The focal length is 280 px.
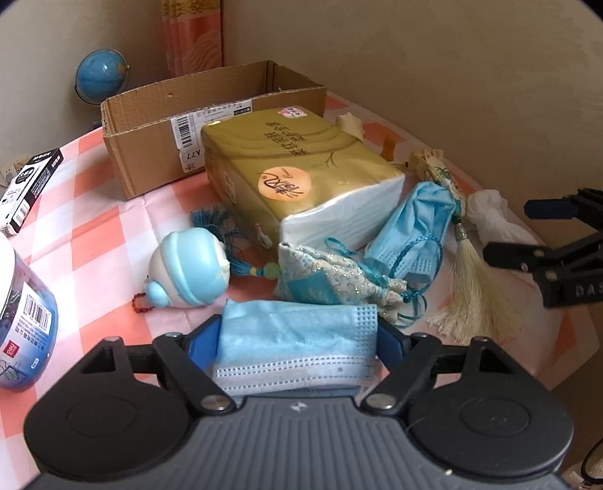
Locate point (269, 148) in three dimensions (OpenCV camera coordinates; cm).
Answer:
(-1.9, -6.9, 17.4)

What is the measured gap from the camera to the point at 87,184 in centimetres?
24.5

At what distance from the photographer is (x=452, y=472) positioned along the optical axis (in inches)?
1.39

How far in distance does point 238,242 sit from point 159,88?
0.240 m

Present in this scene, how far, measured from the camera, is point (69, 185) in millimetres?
247

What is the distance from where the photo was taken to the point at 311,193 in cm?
14.8

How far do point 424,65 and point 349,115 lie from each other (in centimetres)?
13.8

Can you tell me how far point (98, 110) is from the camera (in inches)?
31.54

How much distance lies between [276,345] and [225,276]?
0.052 m

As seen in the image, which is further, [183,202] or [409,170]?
[409,170]

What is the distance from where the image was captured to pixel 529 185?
8.97 inches

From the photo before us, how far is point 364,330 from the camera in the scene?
126mm

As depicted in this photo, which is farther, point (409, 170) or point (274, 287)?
point (409, 170)

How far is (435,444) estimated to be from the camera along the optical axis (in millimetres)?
42

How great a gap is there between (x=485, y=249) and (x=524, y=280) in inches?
3.02

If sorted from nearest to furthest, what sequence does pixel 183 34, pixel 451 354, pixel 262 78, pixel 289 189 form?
pixel 451 354 → pixel 289 189 → pixel 262 78 → pixel 183 34

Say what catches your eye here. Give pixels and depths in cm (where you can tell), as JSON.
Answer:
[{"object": "black-white carton", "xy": [30, 188]}, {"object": "gold tissue pack", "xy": [301, 169], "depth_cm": 16.0}, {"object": "patterned blue pouch", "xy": [332, 278], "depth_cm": 14.0}, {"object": "plastic jar", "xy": [23, 320]}, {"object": "blue-white round toy", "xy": [192, 271], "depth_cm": 14.0}, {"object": "cream tassel", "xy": [471, 290], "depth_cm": 17.3}]

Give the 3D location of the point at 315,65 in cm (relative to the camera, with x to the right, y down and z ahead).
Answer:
(3.2, -34.2, 42.7)
